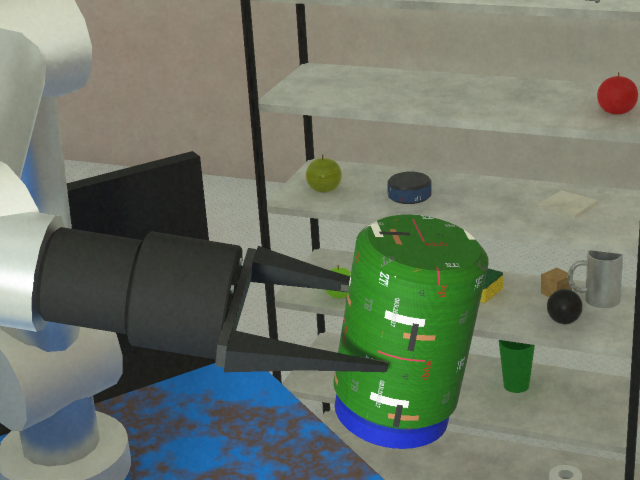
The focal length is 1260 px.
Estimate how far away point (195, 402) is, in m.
1.312
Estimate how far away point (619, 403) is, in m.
2.511
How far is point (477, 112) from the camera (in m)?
2.246
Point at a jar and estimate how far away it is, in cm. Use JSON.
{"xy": [408, 328], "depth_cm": 72.5}
